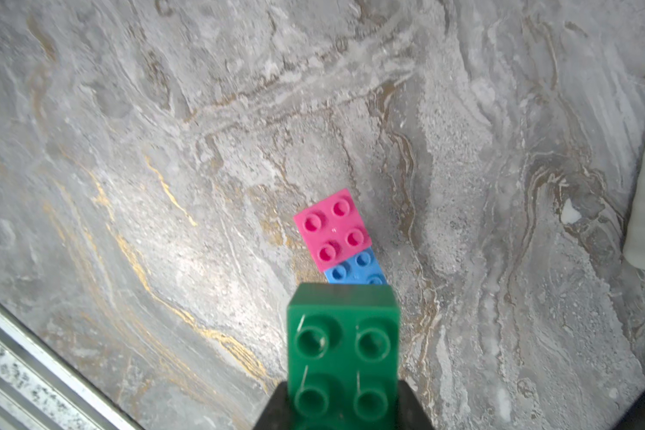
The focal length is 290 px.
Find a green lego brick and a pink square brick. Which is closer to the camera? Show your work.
Green lego brick: at (341, 322), depth: about 8.1 cm
Pink square brick: at (330, 223), depth: about 15.1 cm
Comparison: 8.1 < 15.1
Answer: green lego brick
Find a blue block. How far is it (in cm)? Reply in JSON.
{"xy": [359, 270], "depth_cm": 16.6}
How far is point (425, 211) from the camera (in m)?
0.257
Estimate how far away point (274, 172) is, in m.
0.238
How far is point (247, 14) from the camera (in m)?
0.223
